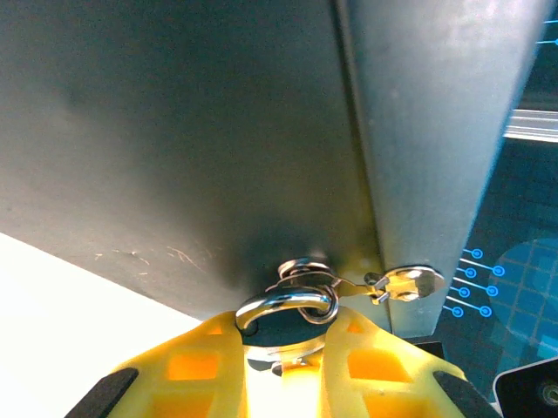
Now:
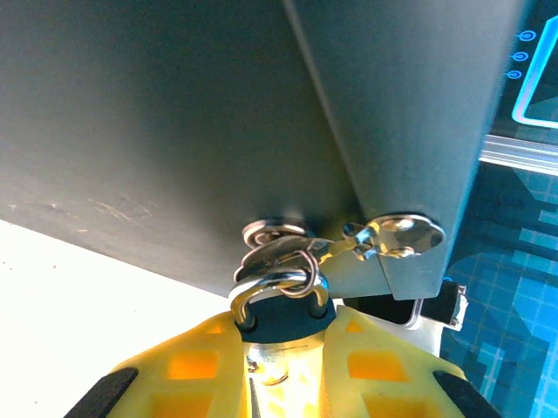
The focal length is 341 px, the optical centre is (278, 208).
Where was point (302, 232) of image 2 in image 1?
moved
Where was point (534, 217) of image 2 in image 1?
out of view
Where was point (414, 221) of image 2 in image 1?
moved
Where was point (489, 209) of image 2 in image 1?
[545, 191]
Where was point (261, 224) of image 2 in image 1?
moved
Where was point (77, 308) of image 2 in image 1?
[110, 279]
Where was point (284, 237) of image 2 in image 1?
moved
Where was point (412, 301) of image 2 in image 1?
hidden
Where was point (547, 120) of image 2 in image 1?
out of view
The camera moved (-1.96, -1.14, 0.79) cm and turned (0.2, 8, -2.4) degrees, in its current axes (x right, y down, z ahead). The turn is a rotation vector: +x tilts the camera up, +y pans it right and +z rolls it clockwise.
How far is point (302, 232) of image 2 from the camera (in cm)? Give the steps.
Same point in image 1: it moved, so can't triangulate
Estimated depth ≈ 6.9 cm
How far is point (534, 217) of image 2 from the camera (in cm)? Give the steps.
Same point in image 1: out of view, so can't triangulate
Estimated depth ≈ 60.4 cm
